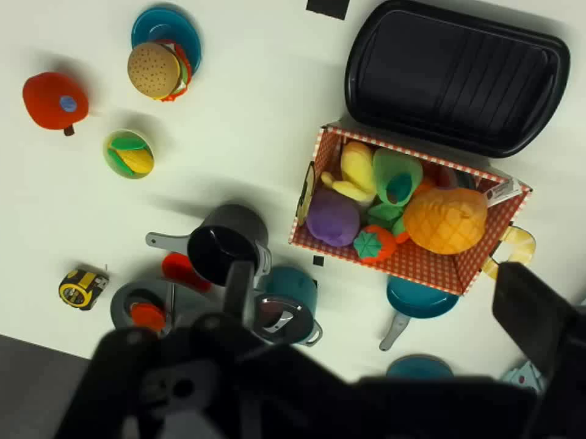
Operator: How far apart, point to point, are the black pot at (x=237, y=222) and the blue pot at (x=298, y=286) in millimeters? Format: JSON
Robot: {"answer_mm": 154}
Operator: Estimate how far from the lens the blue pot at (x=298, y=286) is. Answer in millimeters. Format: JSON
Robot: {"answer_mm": 730}
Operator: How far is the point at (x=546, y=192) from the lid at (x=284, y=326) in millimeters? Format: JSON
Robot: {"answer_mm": 434}
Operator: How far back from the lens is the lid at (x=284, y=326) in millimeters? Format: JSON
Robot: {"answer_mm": 728}
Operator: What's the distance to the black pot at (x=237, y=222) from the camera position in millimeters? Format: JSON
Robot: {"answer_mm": 665}
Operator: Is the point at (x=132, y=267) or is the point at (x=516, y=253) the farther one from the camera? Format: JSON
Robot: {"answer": "point at (x=132, y=267)"}
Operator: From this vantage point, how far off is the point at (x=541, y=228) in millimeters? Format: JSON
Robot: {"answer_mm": 655}
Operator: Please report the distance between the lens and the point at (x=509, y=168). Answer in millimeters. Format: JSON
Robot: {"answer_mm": 617}
